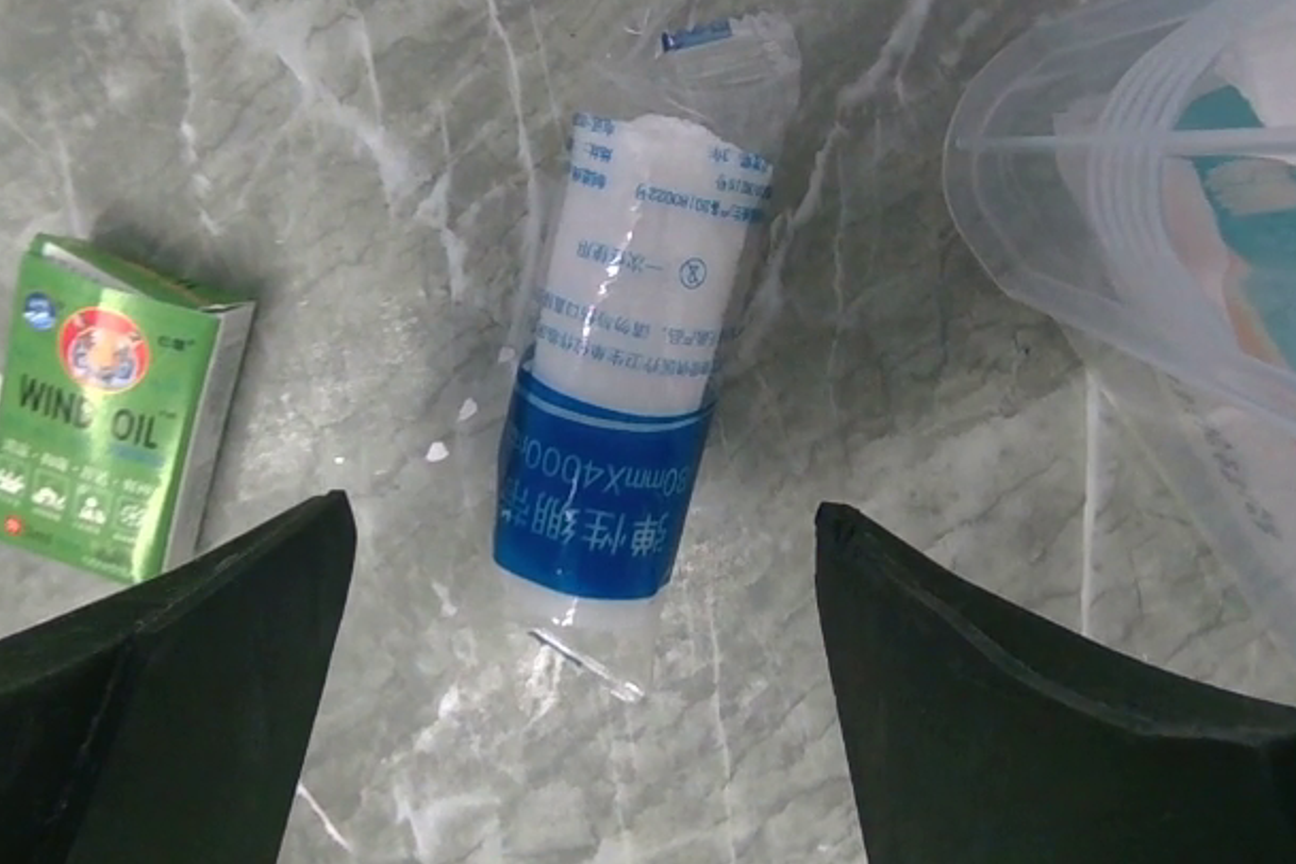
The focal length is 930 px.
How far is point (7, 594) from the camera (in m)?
0.193
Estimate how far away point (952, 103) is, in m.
0.160
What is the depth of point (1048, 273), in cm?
15.5
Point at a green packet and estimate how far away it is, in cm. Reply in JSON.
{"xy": [128, 335], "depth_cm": 15.7}
